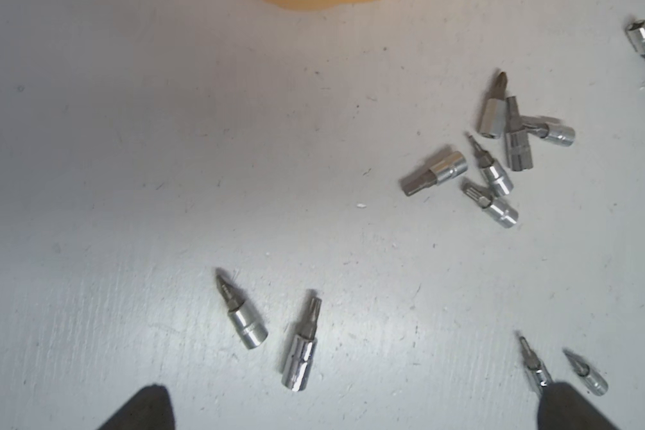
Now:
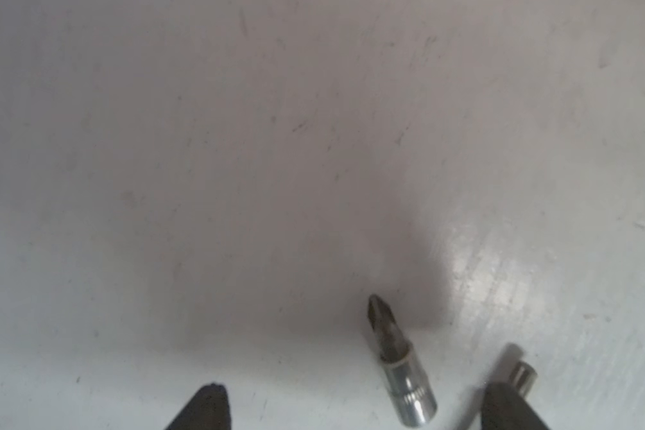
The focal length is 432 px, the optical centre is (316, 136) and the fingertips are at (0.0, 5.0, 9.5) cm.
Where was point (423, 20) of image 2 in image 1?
[220, 121]
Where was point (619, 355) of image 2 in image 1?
[369, 282]
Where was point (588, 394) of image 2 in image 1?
[359, 309]
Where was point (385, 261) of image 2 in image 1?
[223, 255]
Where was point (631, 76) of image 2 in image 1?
[333, 133]
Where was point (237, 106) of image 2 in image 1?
[121, 182]
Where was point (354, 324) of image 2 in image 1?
[212, 297]
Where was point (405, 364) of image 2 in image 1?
[242, 309]
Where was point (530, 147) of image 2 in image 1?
[291, 177]
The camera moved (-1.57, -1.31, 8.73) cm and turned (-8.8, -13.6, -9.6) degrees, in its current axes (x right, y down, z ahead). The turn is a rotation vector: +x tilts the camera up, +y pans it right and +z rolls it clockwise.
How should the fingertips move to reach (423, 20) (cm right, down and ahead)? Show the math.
Match in image 1: (220, 121)
Lens distortion: small
With the camera's turn undone = (220, 121) rotated by (8.8, 13.6, 9.6) degrees = (332, 48)
Disparity in x = 332 - 423 = -91 px
Pixels from centre = 332 - 316 = 16 px
Depth = (focal length × move right - pixels from centre × move ahead) / disparity = (432 × (-1.57) - 16 × 8.73) / (-91) = (-678.24 - 139.68) / (-91) = -817.92 / (-91) = 9.0 cm
Right of the camera = (x - centre x) × depth / focal length = (423 - 316) × 9.0 / 432 = 2.2 cm
Down from the camera = (y - centre y) × depth / focal length = (20 - 136) × 9.0 / 432 = -2.4 cm
Offset = (right, down, depth) - fingertips = (2.2, -2.4, 9.0) - (0.0, 5.0, 9.5) = (2.2, -7.4, -0.5) cm
Would the fingertips close on that exact spot? no
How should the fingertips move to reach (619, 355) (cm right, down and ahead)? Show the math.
Match in image 1: (369, 282)
Lens distortion: small
With the camera's turn undone = (369, 282) rotated by (8.8, 13.6, 9.6) degrees = (453, 232)
Disparity in x = 453 - 619 = -166 px
Pixels from centre = 453 - 316 = 137 px
Depth = (focal length × move right - pixels from centre × move ahead) / disparity = (432 × (-1.57) - 137 × 8.73) / (-166) = (-678.24 - 1196.01) / (-166) = -1874.25 / (-166) = 11.3 cm
Right of the camera ≈ 7.9 cm
Down from the camera ≈ 5.3 cm
Offset = (right, down, depth) - fingertips = (7.9, 5.3, 11.3) - (0.0, 5.0, 9.5) = (7.9, 0.3, 1.8) cm
Would the fingertips close on that exact spot? no
